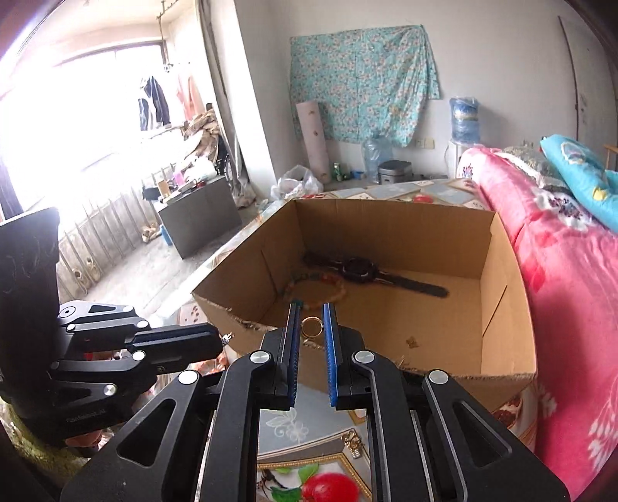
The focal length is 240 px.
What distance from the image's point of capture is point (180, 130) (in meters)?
2.215

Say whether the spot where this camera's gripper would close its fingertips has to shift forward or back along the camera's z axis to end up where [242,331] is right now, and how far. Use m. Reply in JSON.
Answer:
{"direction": "forward", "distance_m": 0.065}

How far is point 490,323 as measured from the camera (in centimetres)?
20.0

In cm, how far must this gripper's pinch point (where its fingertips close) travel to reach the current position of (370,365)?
5.9

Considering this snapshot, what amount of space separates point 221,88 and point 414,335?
2.095 metres

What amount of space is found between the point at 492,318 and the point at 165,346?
0.946 ft

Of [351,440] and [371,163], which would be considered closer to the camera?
[351,440]

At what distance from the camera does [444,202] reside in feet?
1.604

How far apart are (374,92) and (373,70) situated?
8.44 inches

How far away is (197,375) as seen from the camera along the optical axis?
0.065 meters

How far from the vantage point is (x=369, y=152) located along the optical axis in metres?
1.818

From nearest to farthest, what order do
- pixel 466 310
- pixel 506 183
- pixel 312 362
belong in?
pixel 312 362, pixel 466 310, pixel 506 183

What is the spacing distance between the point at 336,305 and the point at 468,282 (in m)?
0.195

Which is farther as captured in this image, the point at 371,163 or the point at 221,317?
the point at 371,163

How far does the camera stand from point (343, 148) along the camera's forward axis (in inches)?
81.43

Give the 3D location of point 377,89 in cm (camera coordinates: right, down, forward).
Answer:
(52.2, -140.7, 162.6)

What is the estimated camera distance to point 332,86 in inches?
68.15

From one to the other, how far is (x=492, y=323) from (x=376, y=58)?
2139mm

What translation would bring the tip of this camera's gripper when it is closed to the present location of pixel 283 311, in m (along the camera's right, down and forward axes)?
(-0.046, 0.043, 0.191)

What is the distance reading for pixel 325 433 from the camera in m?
0.179

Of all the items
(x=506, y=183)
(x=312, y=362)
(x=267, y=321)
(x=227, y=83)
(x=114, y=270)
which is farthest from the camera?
(x=114, y=270)

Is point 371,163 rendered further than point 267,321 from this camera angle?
Yes

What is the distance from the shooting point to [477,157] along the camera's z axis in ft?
2.062

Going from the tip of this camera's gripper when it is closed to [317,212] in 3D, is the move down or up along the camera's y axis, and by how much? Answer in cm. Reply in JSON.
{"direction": "up", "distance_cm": 10.0}

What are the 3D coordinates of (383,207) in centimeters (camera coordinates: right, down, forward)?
(9.1, -6.2, 30.5)

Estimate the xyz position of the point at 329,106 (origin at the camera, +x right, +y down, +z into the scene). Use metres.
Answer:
(0.120, -1.344, 1.862)

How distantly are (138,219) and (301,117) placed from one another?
1.938m
